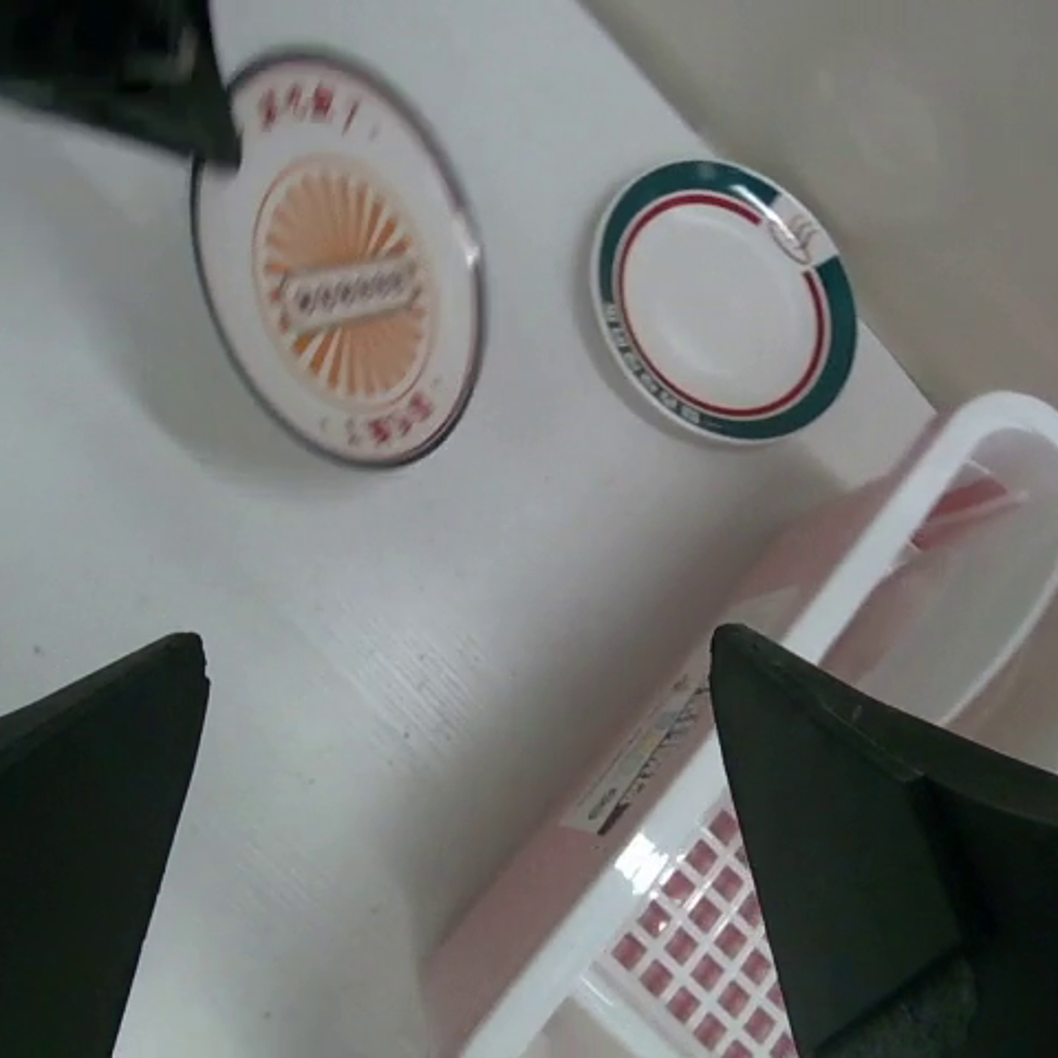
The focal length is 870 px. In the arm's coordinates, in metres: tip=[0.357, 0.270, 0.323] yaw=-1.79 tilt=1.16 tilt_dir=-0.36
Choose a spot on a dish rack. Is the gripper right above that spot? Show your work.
Dish rack: pixel (671, 937)
Spot straight below the gripper: (301, 726)
Gap right in the image ~ 0.185 m
Gap up in the image ~ -0.103 m
Image right, in the arm's axes = (cos(yaw), sin(yaw)) = (cos(-1.79), sin(-1.79)) = (-0.217, -0.976)
Image up, in the arm's axes = (-sin(yaw), cos(yaw)) = (0.976, -0.217)
Move = gap right * image right + gap up * image up = 0.185 * (-0.217, -0.976) + (-0.103) * (0.976, -0.217) = (-0.141, -0.158) m
Target = tip + move = (0.357, 0.270) + (-0.141, -0.158) = (0.216, 0.112) m
Distance to move = sqrt((-0.141)**2 + (-0.158)**2) = 0.212 m
Lined up (within 0.02 m)? 0.212 >= 0.02, so no
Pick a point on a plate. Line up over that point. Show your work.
Plate: pixel (719, 285)
Spot straight below the gripper: (301, 726)
Gap right in the image ~ 0.235 m
Gap up in the image ~ 0.260 m
Image right, in the arm's axes = (cos(yaw), sin(yaw)) = (cos(-1.79), sin(-1.79)) = (-0.217, -0.976)
Image up, in the arm's axes = (-sin(yaw), cos(yaw)) = (0.976, -0.217)
Move = gap right * image right + gap up * image up = 0.235 * (-0.217, -0.976) + 0.260 * (0.976, -0.217) = (0.203, -0.286) m
Target = tip + move = (0.357, 0.270) + (0.203, -0.286) = (0.560, -0.016) m
Distance to move = sqrt(0.203**2 + (-0.286)**2) = 0.351 m
Lined up already (within 0.02 m)? 0.351 >= 0.02, so no
